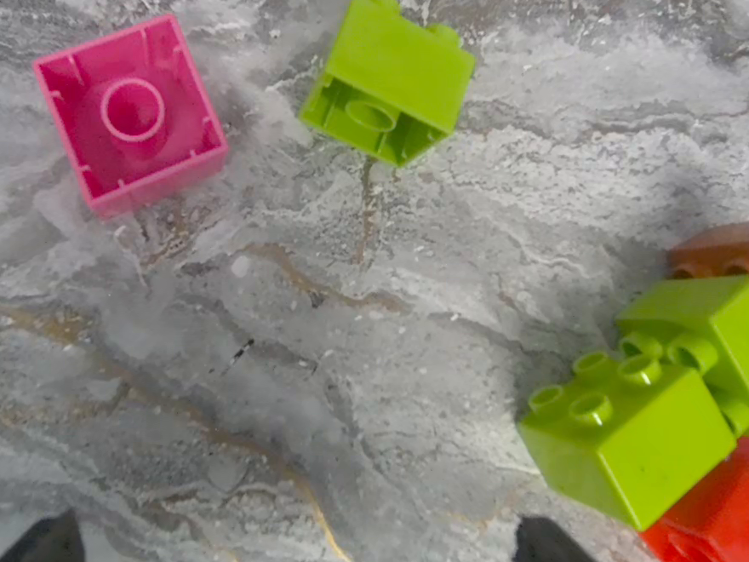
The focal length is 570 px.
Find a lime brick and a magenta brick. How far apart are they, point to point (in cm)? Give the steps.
Lime brick: pixel (715, 327), depth ≈ 13.2 cm
Magenta brick: pixel (125, 93), depth ≈ 12.4 cm
Difference in the image plane ≈ 14.3 cm
Depth difference = 13.2 - 12.4 = 0.8 cm
Total distance = sqrt(difference in the image plane^2 + depth difference^2) = sqrt(14.3^2 + 0.8^2) = 14.3 cm
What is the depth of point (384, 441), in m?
0.146
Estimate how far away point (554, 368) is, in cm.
15.8
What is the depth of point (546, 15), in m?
0.173
